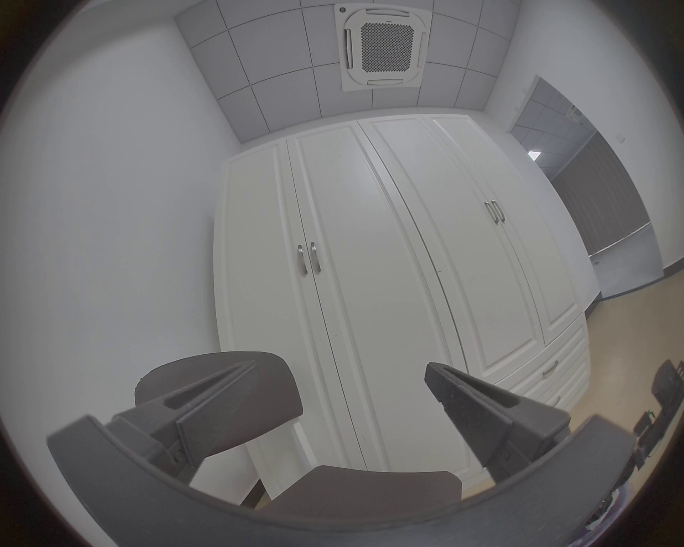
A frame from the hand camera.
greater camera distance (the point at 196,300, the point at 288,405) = point at 196,300
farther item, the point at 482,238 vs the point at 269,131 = point at 269,131
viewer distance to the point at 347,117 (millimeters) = 1673
